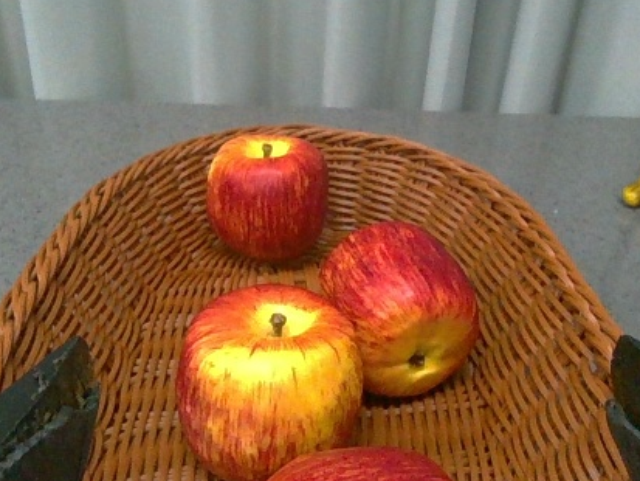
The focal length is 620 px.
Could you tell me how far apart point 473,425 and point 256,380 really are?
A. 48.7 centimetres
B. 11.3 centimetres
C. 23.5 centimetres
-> B.
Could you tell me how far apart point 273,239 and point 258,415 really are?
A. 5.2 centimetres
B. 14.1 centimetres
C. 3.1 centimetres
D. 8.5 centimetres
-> B.
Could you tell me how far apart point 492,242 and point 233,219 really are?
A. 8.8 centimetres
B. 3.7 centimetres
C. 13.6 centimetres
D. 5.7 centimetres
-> C.
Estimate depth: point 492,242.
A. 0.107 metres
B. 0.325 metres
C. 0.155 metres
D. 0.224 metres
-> B.
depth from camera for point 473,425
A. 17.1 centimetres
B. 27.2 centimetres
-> B.
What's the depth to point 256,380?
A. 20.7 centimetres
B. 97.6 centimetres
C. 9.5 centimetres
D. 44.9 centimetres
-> A.
